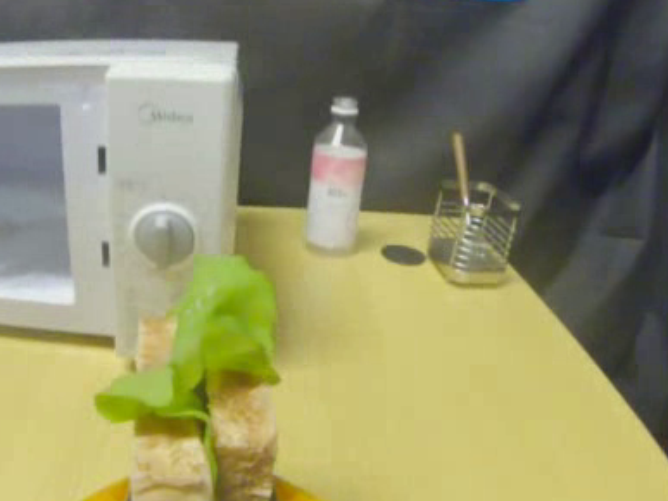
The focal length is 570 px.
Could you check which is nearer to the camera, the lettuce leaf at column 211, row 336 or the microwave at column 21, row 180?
That's the lettuce leaf.
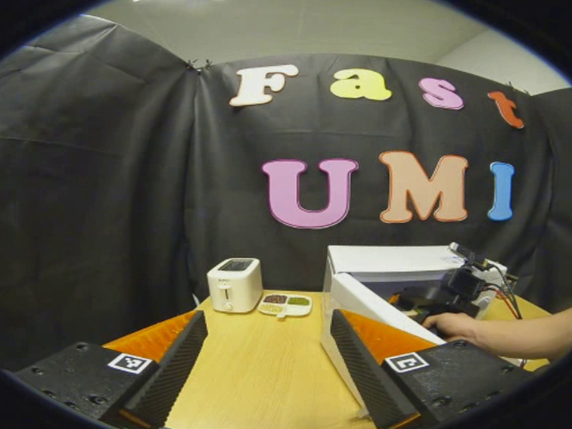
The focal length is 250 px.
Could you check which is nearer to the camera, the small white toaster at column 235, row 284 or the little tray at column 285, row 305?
That's the small white toaster.
